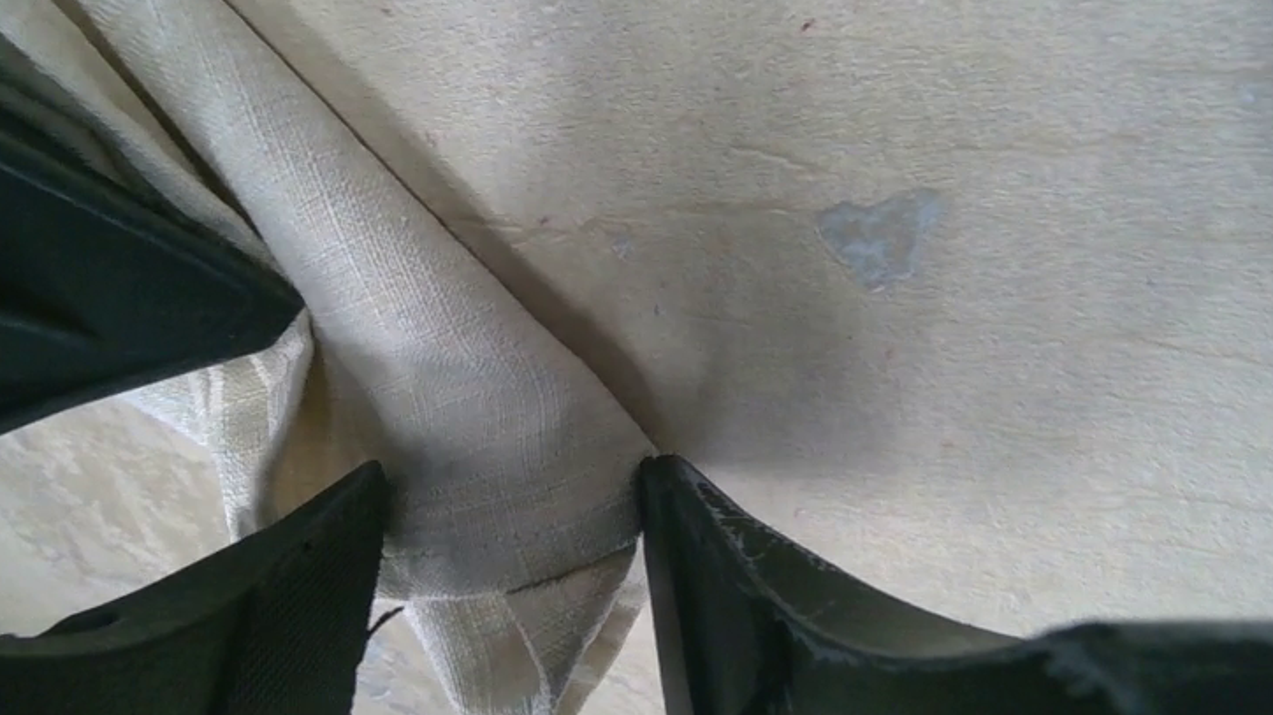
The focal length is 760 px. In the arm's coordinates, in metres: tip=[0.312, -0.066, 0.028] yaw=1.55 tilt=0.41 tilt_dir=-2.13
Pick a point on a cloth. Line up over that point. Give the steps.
Cloth: pixel (58, 7)
Where the gripper would land: (526, 472)
Gap right in the image: about -0.089 m
Gap up in the image: about 0.078 m
Image right, in the arm's axes = (cos(yaw), sin(yaw)) = (cos(1.55), sin(1.55)) = (0.021, 1.000)
Image up, in the arm's axes = (-sin(yaw), cos(yaw)) = (-1.000, 0.021)
Move = gap right * image right + gap up * image up = -0.089 * (0.021, 1.000) + 0.078 * (-1.000, 0.021) = (-0.080, -0.087) m
Goal = tip + move = (0.312, -0.066) + (-0.080, -0.087) = (0.232, -0.153) m
Distance to move = sqrt((-0.080)^2 + (-0.087)^2) = 0.118 m
Lined up already (within 0.02 m)? 0.118 >= 0.02, so no
